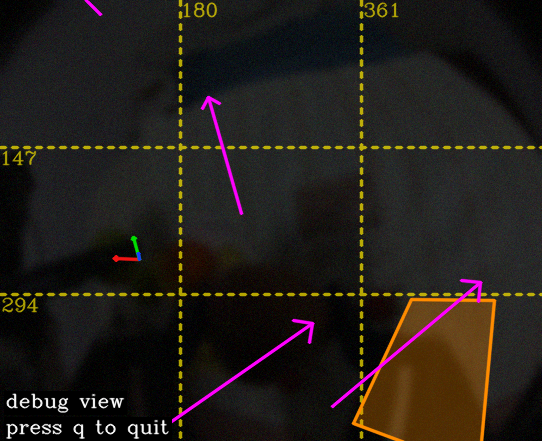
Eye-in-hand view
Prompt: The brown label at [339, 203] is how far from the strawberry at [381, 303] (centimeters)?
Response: approximately 8.6 centimeters

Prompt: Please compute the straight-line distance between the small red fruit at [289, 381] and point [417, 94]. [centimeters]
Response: approximately 30.9 centimeters

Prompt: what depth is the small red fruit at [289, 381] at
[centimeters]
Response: approximately 15.1 centimeters

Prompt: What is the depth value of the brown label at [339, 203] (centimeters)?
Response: approximately 16.3 centimeters

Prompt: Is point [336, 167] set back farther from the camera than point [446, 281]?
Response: yep

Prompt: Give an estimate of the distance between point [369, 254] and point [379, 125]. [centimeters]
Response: approximately 12.0 centimeters

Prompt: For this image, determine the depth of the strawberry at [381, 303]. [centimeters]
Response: approximately 13.1 centimeters

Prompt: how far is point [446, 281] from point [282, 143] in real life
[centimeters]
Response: approximately 19.9 centimeters

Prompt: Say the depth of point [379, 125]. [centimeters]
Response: approximately 16.0 centimeters

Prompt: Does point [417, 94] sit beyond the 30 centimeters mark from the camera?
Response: nope

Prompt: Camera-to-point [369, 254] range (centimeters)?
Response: approximately 14.8 centimeters

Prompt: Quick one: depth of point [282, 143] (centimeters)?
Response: approximately 20.6 centimeters

